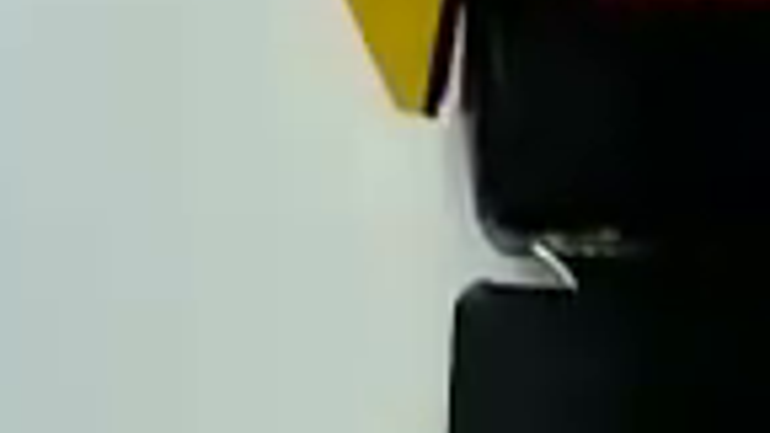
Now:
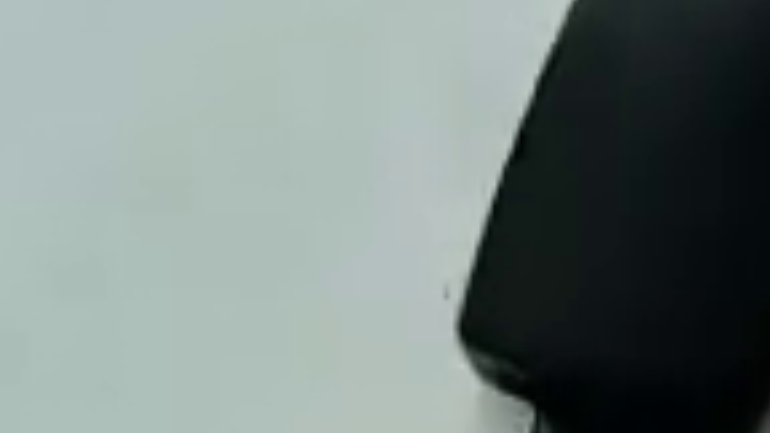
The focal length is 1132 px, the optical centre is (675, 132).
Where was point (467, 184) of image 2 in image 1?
out of view
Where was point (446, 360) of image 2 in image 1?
out of view
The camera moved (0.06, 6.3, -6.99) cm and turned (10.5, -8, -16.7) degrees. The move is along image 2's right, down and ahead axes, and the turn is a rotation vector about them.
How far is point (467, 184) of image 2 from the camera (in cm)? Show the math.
Same point in image 1: out of view, so can't triangulate
Estimated depth ≈ 19.1 cm
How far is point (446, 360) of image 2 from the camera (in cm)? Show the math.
Same point in image 1: out of view, so can't triangulate
Estimated depth ≈ 17.4 cm
